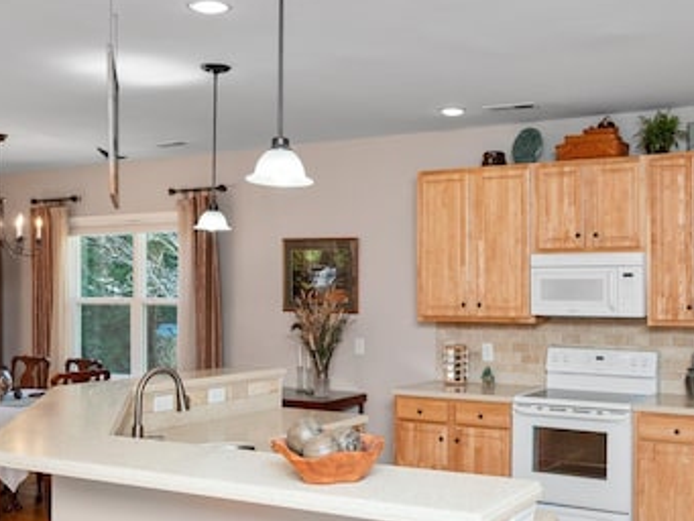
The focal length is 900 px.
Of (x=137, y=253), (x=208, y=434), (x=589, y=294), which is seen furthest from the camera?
(x=137, y=253)

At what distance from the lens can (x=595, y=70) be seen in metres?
4.46

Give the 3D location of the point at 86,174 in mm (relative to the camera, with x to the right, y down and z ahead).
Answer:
(-2305, -766, 8436)

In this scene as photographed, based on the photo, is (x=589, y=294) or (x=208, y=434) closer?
(x=208, y=434)

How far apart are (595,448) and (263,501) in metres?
3.32

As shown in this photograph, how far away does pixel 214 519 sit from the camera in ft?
8.30

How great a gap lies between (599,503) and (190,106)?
10.9 ft

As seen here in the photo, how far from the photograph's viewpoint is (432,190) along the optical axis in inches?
231

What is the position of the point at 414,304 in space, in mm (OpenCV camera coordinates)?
(481, 312, 6398)

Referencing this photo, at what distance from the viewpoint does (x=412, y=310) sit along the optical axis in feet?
21.0

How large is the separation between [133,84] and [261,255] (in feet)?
7.99

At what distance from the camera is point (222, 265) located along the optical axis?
24.5 ft

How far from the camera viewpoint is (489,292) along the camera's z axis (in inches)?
221

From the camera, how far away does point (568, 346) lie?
5663 millimetres

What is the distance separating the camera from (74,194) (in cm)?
852

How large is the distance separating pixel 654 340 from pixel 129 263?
476 centimetres

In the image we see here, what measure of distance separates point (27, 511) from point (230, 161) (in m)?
2.99

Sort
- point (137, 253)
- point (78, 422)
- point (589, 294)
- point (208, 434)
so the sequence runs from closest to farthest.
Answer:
point (78, 422) → point (208, 434) → point (589, 294) → point (137, 253)

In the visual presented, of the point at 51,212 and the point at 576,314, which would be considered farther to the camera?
the point at 51,212

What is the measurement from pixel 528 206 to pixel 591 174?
1.45 ft

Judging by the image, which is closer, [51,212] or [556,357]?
[556,357]

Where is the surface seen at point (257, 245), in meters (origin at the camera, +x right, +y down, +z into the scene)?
(-0.69, -0.12, 7.26)

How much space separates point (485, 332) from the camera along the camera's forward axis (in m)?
6.05
